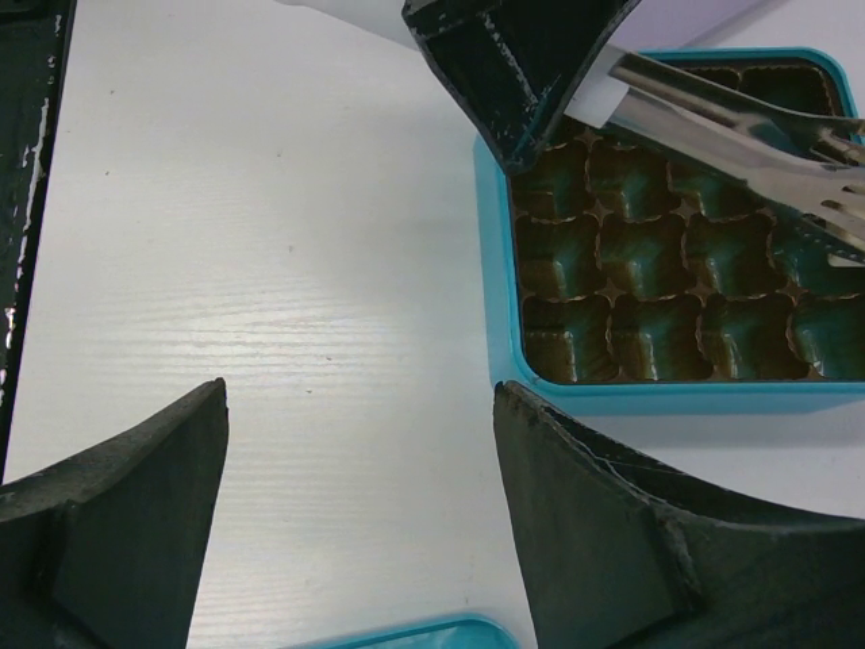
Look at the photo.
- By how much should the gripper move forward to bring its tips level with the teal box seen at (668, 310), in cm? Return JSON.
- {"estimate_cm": 10.7}
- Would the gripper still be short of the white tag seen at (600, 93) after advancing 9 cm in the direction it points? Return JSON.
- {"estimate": true}
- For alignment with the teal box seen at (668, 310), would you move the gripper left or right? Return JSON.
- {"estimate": "right"}
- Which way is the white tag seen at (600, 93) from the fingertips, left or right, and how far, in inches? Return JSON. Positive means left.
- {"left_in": -3.5}
